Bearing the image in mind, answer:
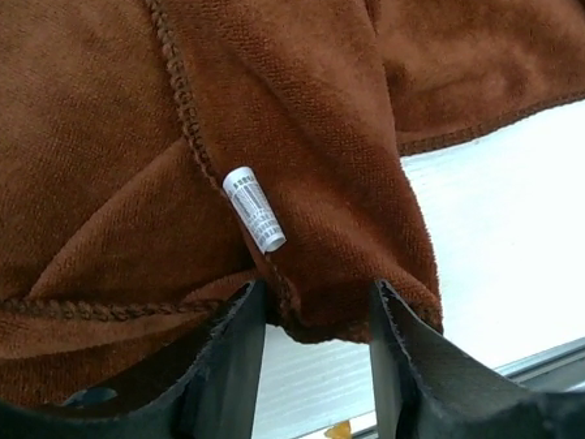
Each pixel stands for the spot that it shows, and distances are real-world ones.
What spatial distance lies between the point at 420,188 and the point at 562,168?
71 millimetres

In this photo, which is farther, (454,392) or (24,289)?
(24,289)

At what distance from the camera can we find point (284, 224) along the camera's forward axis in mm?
161

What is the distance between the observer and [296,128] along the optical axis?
0.16 metres

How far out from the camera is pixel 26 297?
0.16 meters

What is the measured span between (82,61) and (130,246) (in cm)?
5.8

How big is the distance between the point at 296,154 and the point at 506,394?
108 millimetres

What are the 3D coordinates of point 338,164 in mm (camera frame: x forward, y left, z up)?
(161, -15, 17)

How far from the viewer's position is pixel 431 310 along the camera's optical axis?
16.6cm

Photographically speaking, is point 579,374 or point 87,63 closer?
point 87,63

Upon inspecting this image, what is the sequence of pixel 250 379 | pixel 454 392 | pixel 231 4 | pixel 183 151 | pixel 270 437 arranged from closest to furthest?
pixel 454 392 < pixel 250 379 < pixel 231 4 < pixel 183 151 < pixel 270 437

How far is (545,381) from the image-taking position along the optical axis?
0.23m

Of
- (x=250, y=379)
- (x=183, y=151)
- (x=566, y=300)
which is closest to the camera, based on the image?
(x=250, y=379)

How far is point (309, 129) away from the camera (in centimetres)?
15.7

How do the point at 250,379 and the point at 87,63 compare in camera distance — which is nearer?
the point at 250,379

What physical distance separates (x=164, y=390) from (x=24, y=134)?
11.3 centimetres

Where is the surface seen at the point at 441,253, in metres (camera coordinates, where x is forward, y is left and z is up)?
(0.209, -0.062, -0.014)

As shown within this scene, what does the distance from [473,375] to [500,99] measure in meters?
0.15

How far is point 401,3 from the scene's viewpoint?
0.18 meters

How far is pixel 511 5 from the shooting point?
0.19m

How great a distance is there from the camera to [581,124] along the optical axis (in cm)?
21.3

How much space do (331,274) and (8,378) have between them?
10.1cm

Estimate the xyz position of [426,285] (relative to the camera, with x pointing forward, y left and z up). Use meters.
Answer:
(0.169, -0.045, -0.022)
